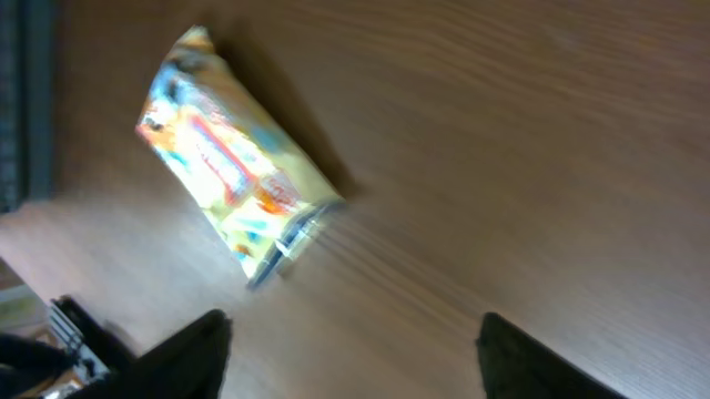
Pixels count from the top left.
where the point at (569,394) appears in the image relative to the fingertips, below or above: below
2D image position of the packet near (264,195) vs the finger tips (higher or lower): higher
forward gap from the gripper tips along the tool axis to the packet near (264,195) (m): 0.197
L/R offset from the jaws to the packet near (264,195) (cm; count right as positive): -7.3
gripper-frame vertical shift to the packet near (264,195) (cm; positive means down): 4.9
